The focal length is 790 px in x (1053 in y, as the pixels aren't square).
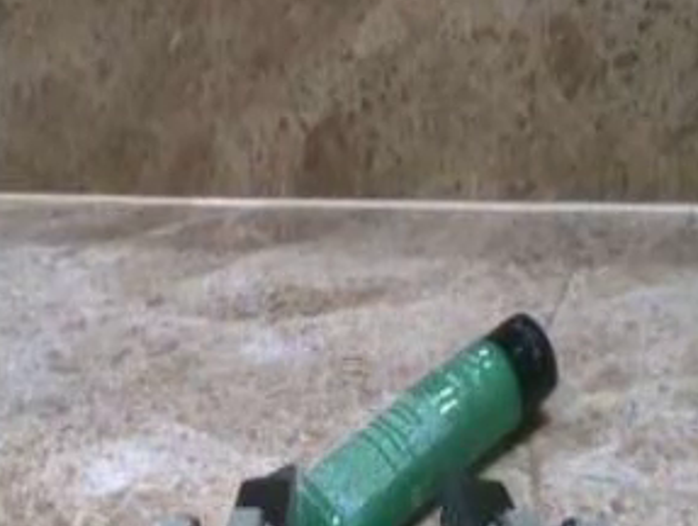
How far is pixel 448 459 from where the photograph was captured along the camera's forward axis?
0.24 m

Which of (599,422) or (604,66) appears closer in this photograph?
(599,422)

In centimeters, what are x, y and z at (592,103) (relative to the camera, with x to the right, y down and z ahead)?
(11.3, -5.6, 37.0)

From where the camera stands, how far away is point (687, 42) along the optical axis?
0.35 metres

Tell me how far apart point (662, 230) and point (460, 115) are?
102 mm

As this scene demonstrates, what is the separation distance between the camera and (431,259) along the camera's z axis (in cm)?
36.8

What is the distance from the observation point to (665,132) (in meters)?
0.36

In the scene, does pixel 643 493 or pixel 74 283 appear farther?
pixel 74 283

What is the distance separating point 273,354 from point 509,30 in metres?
0.16

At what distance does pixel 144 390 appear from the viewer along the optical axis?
314 millimetres

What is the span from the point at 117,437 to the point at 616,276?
0.21m

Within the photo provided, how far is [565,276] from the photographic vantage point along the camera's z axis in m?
0.34

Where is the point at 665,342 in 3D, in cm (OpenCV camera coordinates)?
(11.6, 2.2, 29.2)

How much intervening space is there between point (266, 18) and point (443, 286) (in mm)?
149

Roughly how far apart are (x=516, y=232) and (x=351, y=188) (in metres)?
0.09

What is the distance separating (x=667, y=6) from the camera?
347 millimetres

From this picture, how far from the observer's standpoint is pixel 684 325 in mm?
300

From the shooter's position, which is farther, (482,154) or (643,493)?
(482,154)

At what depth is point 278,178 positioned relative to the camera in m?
0.44

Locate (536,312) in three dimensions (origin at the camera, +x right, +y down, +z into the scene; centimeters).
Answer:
(7.5, 1.5, 31.9)

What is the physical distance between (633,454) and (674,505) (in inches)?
0.84
